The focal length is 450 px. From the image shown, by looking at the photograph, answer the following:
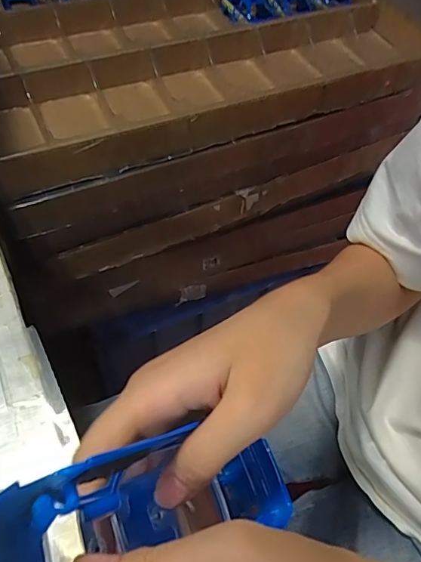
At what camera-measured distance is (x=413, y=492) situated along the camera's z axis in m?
0.38

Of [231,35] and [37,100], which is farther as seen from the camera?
[231,35]

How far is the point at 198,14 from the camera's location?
30.56 inches

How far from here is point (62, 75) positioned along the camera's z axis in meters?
0.58

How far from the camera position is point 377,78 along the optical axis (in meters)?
0.63

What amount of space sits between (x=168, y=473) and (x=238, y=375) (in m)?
0.05

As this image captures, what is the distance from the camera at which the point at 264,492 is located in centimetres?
20.2

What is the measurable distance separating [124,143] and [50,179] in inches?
3.58

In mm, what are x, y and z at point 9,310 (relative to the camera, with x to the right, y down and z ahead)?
(-136, 20, 307)

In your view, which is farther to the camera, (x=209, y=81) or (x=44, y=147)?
(x=209, y=81)

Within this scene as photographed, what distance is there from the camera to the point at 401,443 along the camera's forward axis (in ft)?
1.28

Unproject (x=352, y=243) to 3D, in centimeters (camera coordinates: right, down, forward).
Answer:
(11.9, -3.1, 37.8)

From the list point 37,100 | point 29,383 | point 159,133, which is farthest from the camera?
point 37,100

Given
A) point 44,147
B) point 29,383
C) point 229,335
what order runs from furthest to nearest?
point 44,147
point 29,383
point 229,335

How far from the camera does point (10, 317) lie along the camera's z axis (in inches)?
11.96

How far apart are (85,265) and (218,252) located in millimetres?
258

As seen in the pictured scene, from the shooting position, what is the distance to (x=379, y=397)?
0.41m

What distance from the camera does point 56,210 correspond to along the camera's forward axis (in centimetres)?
52.0

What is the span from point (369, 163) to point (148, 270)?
42.2cm

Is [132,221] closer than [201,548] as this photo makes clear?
No

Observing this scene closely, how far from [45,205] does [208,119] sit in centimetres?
21.5

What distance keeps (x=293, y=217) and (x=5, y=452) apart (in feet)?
2.14

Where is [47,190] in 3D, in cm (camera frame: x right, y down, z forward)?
(-18.0, -10.0, 50.4)
